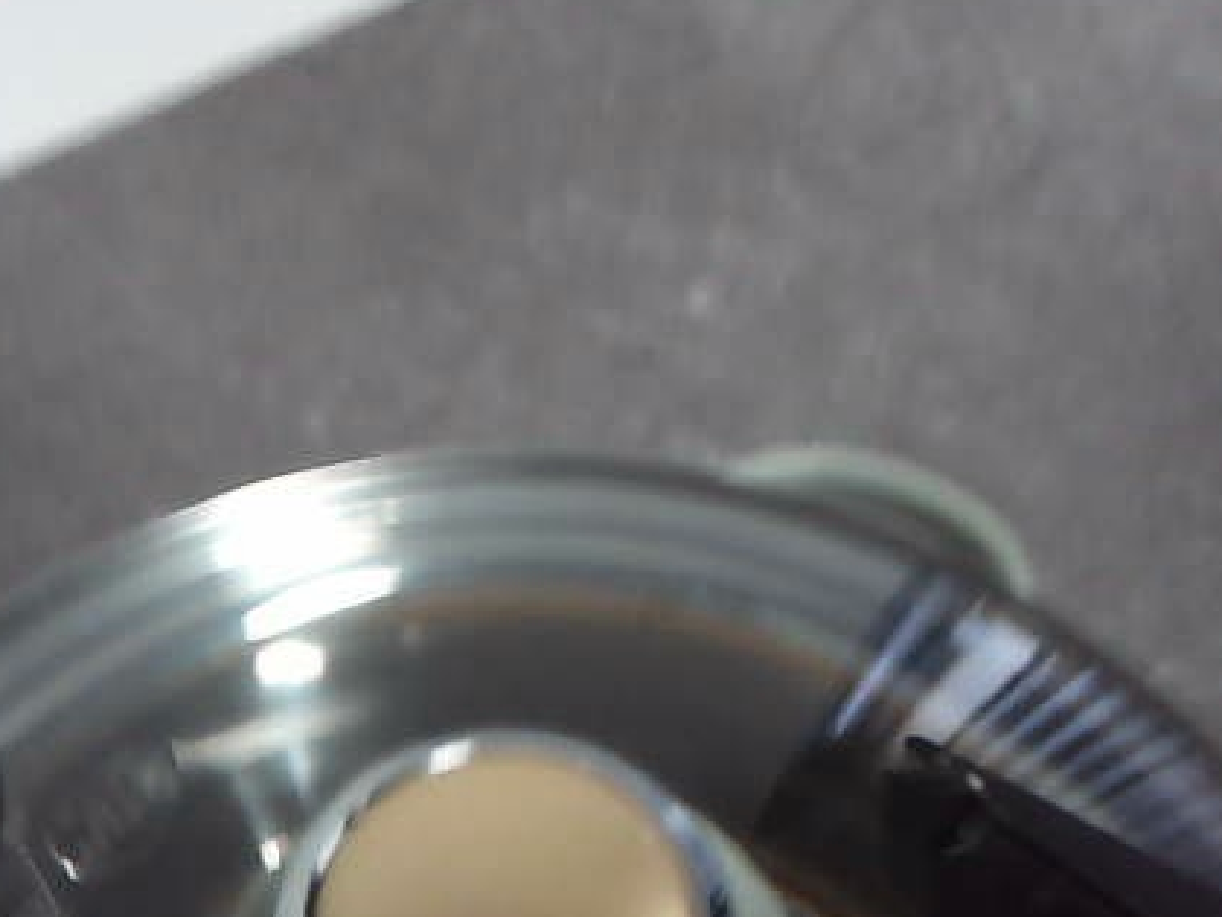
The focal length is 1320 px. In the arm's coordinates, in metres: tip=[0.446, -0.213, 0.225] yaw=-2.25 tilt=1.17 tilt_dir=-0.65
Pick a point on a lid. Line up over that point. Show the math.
Lid: pixel (199, 679)
Spot straight below the gripper: (459, 855)
Offset right in the image: about -0.047 m
Offset up in the image: about 0.068 m
Image right, in the arm's axes = (cos(yaw), sin(yaw)) = (cos(-2.25), sin(-2.25)) = (-0.628, -0.778)
Image up, in the arm's axes = (-sin(yaw), cos(yaw)) = (0.778, -0.628)
Move = offset right * image right + offset up * image up = -0.047 * (-0.628, -0.778) + 0.068 * (0.778, -0.628) = (0.082, -0.006) m
Target = tip + move = (0.446, -0.213) + (0.082, -0.006) = (0.528, -0.219) m
Length of the move = sqrt(0.082^2 + (-0.006)^2) = 0.082 m
Lined up before moving (within 0.02 m)? 0.082 >= 0.02, so no
